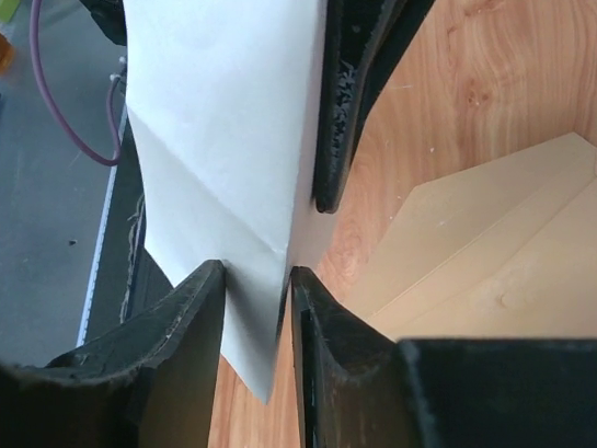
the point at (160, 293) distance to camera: 0.47 m
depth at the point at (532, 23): 0.39 m
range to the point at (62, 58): 0.70 m
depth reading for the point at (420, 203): 0.38 m
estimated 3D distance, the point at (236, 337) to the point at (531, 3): 0.39 m
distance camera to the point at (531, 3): 0.39 m
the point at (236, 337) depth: 0.15 m
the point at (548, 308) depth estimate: 0.32 m
